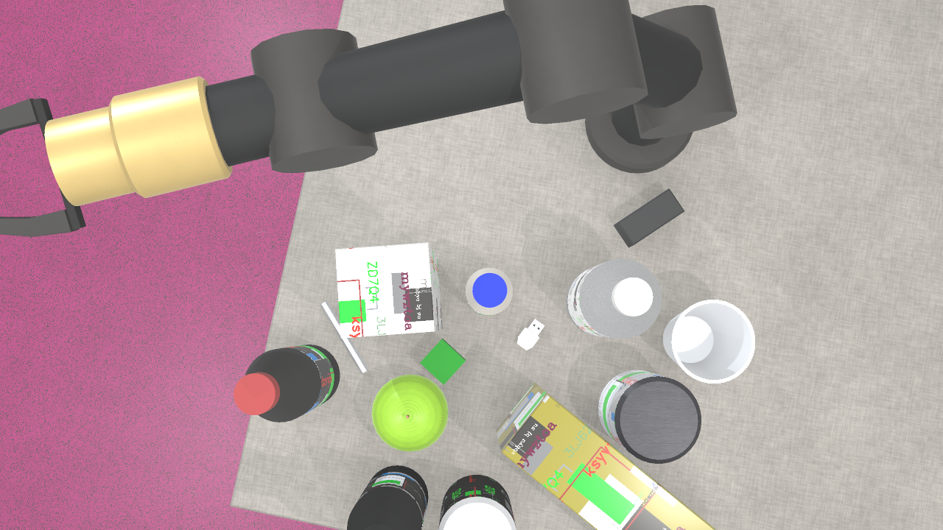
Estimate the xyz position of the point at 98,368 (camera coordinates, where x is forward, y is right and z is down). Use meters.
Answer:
(1.562, -0.616, 0.171)

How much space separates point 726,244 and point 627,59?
0.404 m

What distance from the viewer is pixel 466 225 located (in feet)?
3.018

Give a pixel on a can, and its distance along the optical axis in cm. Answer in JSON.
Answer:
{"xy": [650, 416], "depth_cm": 80.0}

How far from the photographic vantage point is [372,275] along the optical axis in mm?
703

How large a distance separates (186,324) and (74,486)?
0.319 m

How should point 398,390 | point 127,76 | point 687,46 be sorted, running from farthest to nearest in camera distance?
point 127,76, point 398,390, point 687,46

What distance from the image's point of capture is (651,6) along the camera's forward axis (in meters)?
0.933

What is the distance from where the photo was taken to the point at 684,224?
3.019 ft

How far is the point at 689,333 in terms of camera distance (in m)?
0.910

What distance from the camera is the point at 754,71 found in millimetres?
929

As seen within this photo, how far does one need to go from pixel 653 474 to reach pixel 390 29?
1.648 feet

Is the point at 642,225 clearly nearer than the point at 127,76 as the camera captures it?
Yes

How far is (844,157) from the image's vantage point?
925 mm

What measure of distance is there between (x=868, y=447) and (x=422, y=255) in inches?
19.65

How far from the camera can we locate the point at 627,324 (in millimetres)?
765

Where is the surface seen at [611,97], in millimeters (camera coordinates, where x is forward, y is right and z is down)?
(577, 86, -102)

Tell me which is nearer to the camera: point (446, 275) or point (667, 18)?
point (667, 18)
